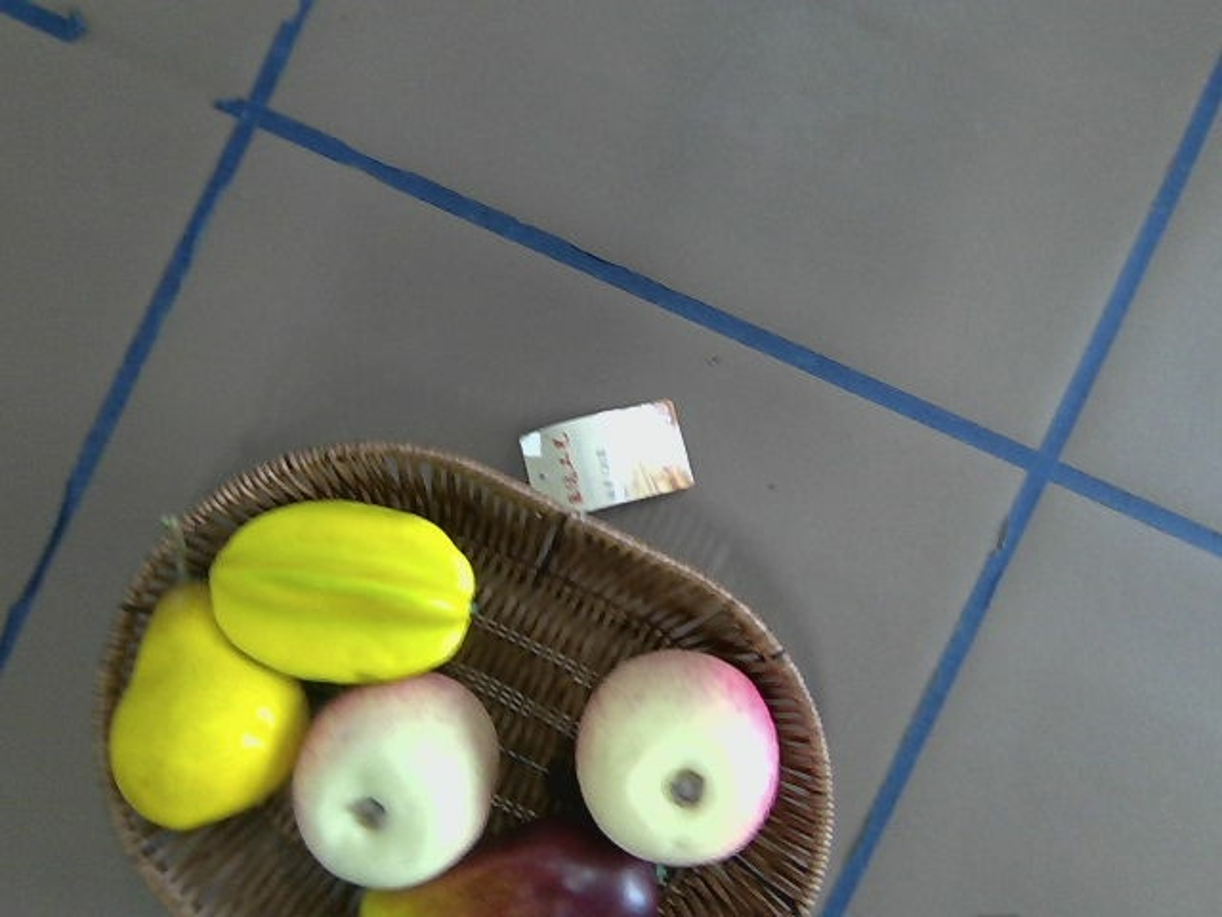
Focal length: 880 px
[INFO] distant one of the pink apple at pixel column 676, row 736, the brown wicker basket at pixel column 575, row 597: The brown wicker basket.
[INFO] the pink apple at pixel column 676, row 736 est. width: 7.7 cm.
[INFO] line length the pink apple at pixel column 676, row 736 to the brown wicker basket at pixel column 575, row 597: 9.0 cm.
